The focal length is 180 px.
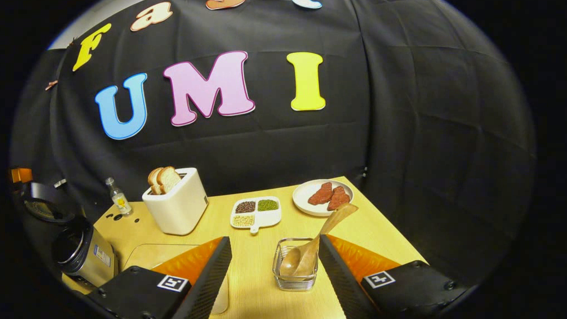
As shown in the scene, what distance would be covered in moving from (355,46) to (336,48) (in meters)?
0.144

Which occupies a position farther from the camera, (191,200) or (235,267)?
(191,200)

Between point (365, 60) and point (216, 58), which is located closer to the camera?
point (216, 58)

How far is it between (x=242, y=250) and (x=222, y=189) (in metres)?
0.431

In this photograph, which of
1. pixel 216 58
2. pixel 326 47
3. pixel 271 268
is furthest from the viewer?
pixel 326 47

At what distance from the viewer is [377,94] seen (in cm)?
76.7

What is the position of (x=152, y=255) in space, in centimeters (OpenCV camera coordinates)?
(-36.3, 31.2, 32.8)

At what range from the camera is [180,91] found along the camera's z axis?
22.84 inches

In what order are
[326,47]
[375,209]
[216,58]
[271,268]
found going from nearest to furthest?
[271,268] < [375,209] < [216,58] < [326,47]

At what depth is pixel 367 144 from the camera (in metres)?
0.915

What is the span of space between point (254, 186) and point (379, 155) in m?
0.671

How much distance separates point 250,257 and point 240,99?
0.630m

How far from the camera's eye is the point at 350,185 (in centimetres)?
64.2

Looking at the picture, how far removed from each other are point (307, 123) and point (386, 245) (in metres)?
0.630

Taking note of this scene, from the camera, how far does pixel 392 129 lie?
2.485 feet

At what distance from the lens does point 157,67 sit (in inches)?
20.04

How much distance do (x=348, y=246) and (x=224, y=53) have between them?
0.789 metres

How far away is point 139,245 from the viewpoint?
0.356 m

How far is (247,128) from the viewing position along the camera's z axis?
0.712 meters

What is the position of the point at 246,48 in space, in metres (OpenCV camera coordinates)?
(-0.147, -0.530, 0.600)

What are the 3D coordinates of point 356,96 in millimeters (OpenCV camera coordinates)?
(378, -363, 812)

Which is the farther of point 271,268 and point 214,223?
point 214,223

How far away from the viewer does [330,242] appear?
12.4 cm
